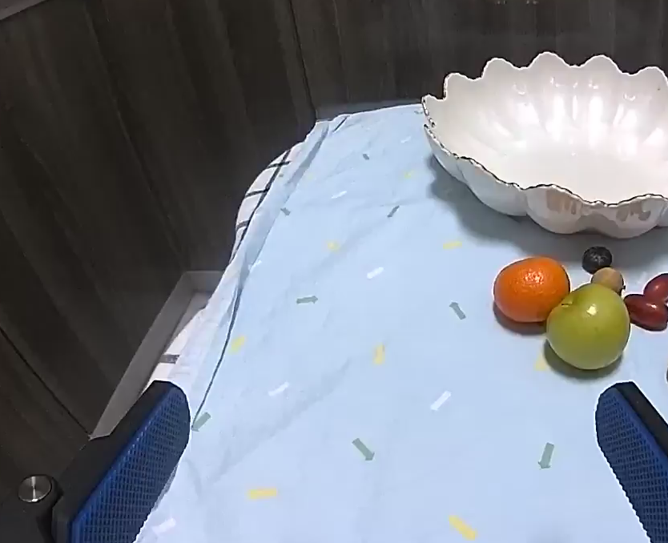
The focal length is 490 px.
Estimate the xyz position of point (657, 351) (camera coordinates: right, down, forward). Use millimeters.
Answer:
(192, 51, 247)

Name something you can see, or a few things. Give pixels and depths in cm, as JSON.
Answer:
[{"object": "green apple", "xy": [589, 327], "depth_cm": 23.4}, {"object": "white scalloped bowl", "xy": [582, 149], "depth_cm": 42.7}, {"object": "light blue cloth", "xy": [383, 470], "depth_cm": 23.6}]

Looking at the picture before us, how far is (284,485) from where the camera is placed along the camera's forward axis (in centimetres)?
23.8

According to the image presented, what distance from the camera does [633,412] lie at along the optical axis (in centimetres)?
8.1

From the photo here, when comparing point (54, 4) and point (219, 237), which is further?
point (219, 237)

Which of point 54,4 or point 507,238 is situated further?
point 54,4

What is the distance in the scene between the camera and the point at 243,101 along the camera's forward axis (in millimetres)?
777

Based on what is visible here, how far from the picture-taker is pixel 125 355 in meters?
0.88

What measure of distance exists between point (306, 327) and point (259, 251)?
0.316ft

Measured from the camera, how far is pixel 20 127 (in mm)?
614

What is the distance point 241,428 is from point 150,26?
2.338 ft

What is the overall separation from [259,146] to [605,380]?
27.93 inches

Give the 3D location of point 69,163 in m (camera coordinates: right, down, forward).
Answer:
(-0.448, -0.171, 0.728)

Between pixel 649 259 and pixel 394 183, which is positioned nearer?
pixel 649 259

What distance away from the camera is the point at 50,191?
0.69 metres

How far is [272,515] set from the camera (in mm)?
225

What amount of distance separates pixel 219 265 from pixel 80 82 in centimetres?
48.6

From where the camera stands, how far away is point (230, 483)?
24.3 centimetres
